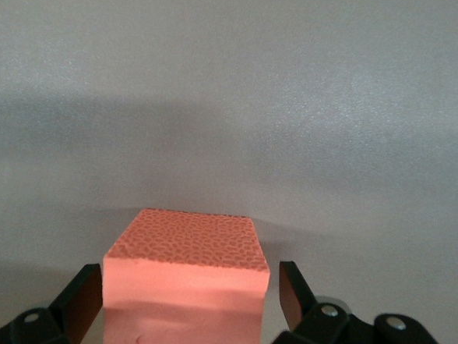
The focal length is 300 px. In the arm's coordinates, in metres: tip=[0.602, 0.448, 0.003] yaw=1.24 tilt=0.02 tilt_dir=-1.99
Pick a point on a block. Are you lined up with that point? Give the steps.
Block: at (187, 274)
Where the gripper would land: (190, 267)
Offset right in the picture ≈ 0.004 m
Offset up in the picture ≈ 0.025 m (measured parallel to the ground, though from here the point appears below the landing spot)
Picture right, in the arm's axes = (cos(yaw), sin(yaw)) = (cos(1.24), sin(1.24)) = (0.325, 0.946)
Picture up, in the arm's axes = (-sin(yaw), cos(yaw)) = (-0.946, 0.325)
Move = offset right × picture right + offset up × picture up = 0.004 × (0.325, 0.946) + 0.025 × (-0.946, 0.325) = (-0.022, 0.012) m
Goal = tip + move = (0.602, 0.448) + (-0.022, 0.012) = (0.580, 0.460) m
Length of the move = √((-0.022)² + 0.012²) = 0.025 m
Lined up (within 0.02 m)? 0.025 ≥ 0.02, so no
